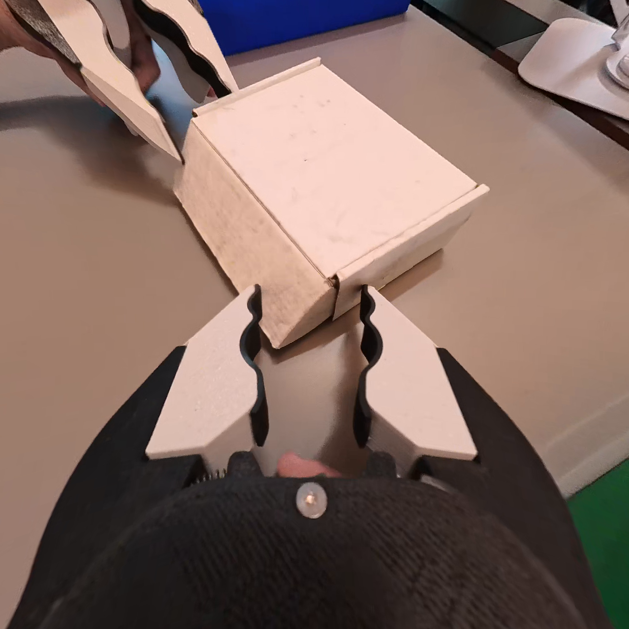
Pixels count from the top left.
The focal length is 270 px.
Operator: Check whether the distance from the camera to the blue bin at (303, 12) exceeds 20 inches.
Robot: No.
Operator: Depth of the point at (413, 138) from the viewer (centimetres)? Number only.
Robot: 16.4
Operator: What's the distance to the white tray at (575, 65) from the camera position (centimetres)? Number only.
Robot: 28.8
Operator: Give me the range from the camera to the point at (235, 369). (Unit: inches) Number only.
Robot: 3.2
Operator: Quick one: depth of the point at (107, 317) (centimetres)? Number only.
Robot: 17.2
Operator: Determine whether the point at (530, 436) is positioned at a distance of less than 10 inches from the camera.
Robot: Yes.
